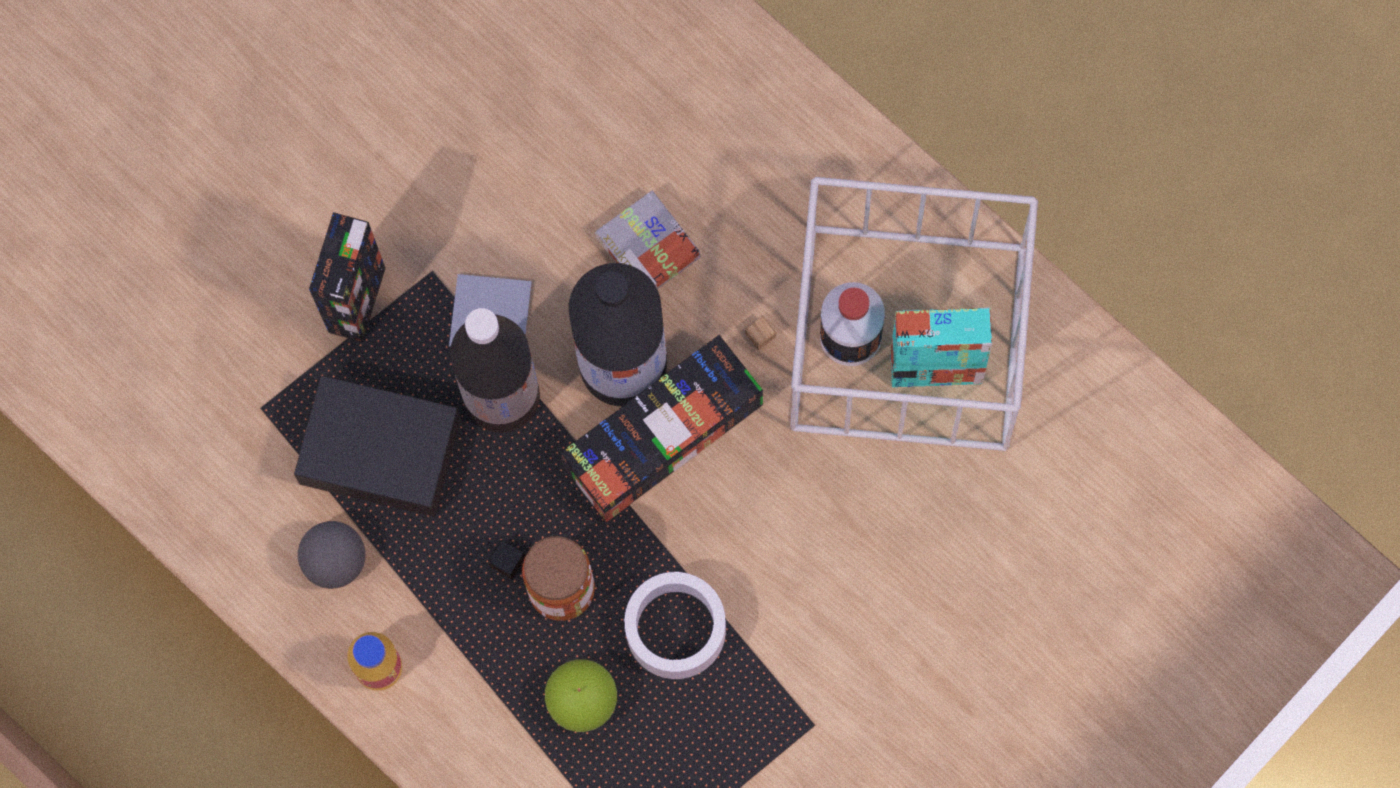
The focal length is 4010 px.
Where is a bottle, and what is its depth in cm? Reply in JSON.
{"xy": [495, 371], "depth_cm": 378.6}
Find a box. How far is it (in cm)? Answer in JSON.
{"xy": [940, 347], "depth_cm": 383.5}
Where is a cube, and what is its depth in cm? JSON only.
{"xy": [506, 559], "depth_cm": 393.6}
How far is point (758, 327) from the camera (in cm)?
399.1
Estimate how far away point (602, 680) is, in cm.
387.8
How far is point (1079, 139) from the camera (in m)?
4.682
